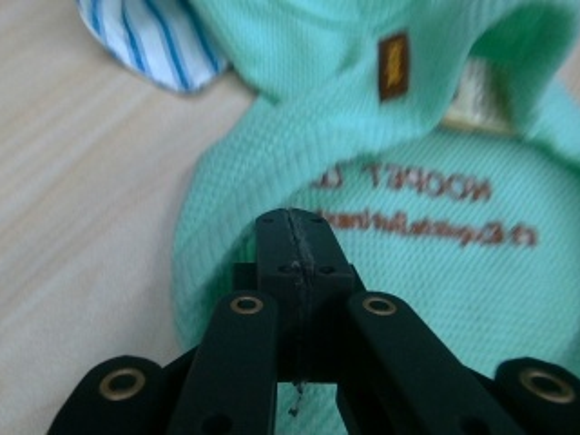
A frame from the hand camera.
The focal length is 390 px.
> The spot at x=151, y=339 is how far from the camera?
Its depth is about 11.2 centimetres.
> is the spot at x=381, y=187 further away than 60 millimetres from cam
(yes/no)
Yes.
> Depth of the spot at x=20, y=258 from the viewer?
11.5 centimetres.
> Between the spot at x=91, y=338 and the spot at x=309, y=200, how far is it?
7.6 centimetres
